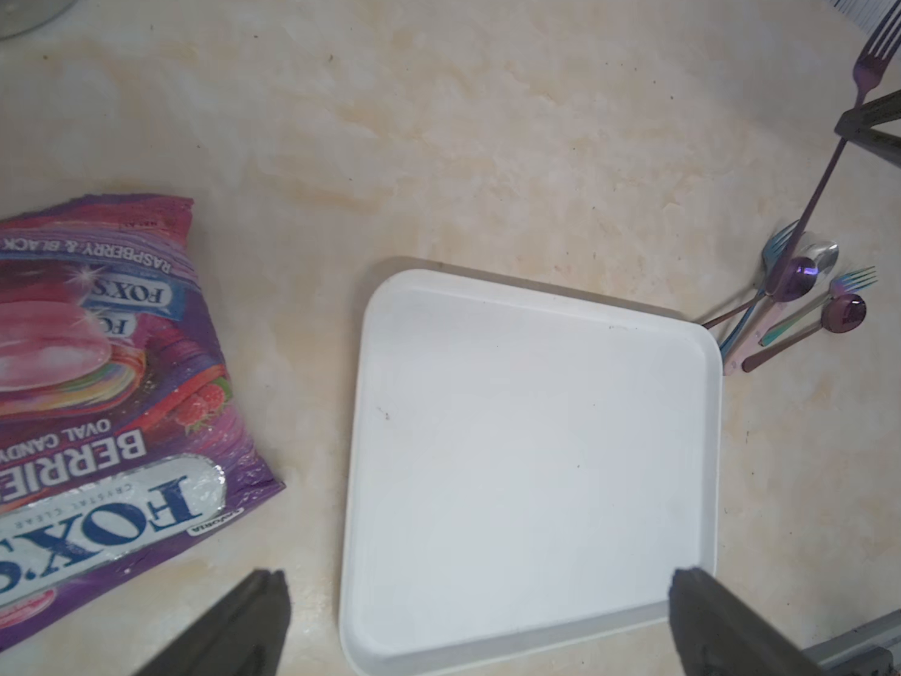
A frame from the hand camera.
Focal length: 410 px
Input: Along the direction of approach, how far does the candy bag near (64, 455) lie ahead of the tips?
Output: I'd say 6.5 centimetres.
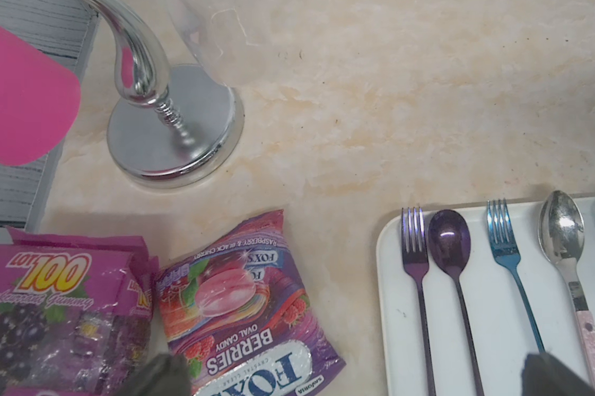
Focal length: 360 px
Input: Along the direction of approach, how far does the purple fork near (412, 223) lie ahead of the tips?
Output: I'd say 20.5 centimetres.
